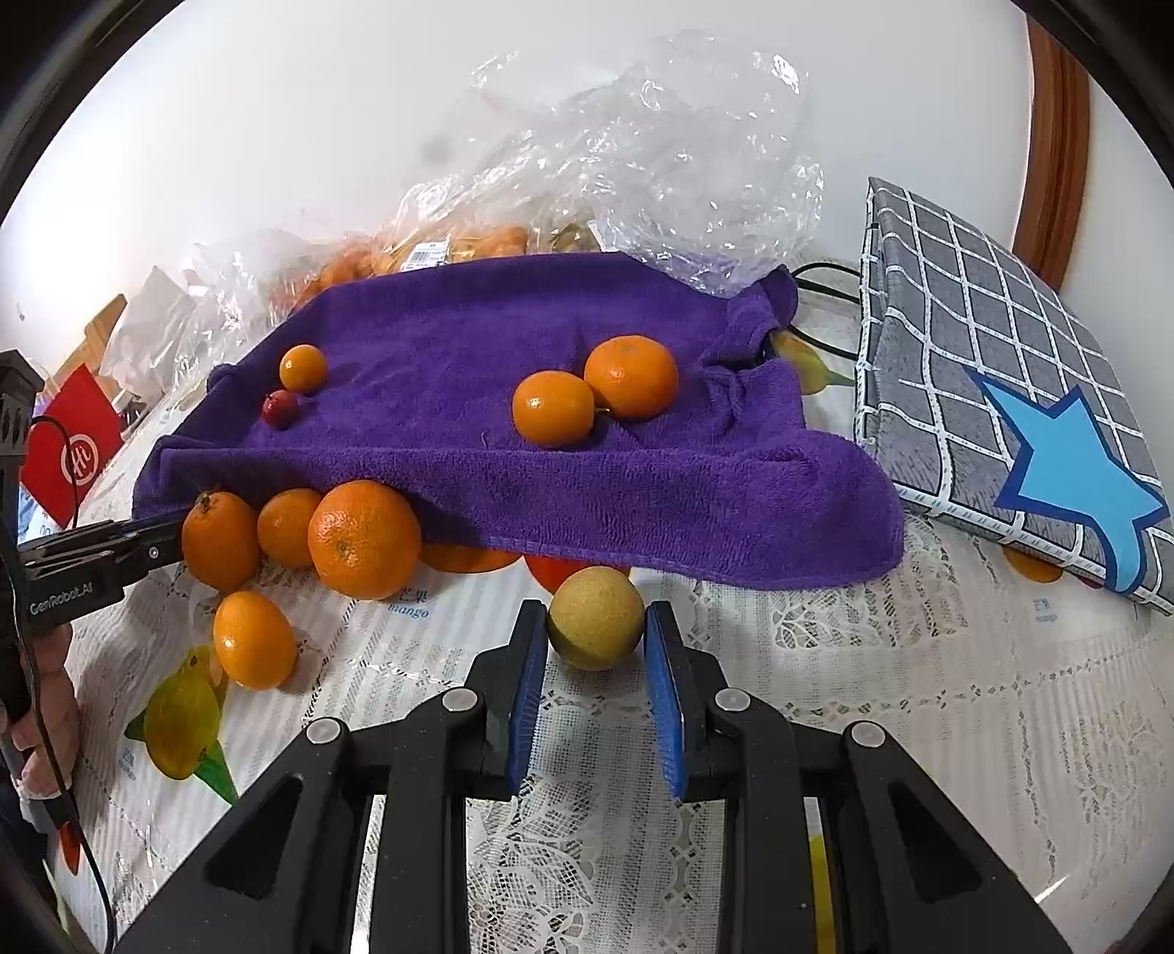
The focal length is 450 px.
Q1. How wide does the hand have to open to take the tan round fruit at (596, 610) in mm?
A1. About 26 millimetres

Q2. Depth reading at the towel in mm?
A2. About 126 millimetres

